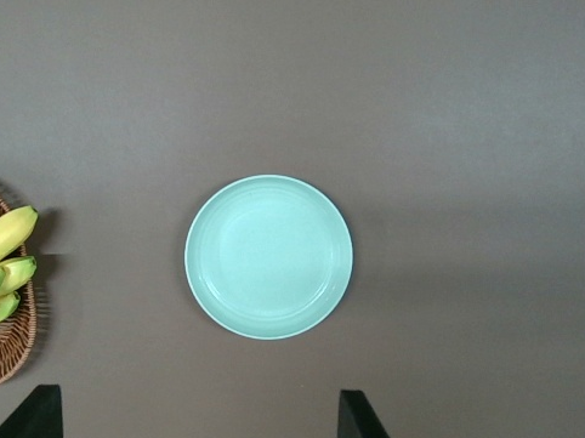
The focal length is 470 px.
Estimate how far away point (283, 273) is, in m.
0.581
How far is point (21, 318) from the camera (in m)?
0.584
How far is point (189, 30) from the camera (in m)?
0.547
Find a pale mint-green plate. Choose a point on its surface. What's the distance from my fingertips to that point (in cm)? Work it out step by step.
Where the fingertips would meet: pixel (201, 416), depth ≈ 16.4 cm
Pale mint-green plate: pixel (268, 254), depth ≈ 57.9 cm
Ahead = object depth − fingertip depth = 57.9 − 16.4 = 41.5 cm
Right of the fingertips ≈ 5.7 cm
Down from the fingertips ≈ -4.3 cm
Straight-line distance = √(ahead² + right² + down²) = √(41.5² + 5.7² + (-4.3)²) = 42.1 cm
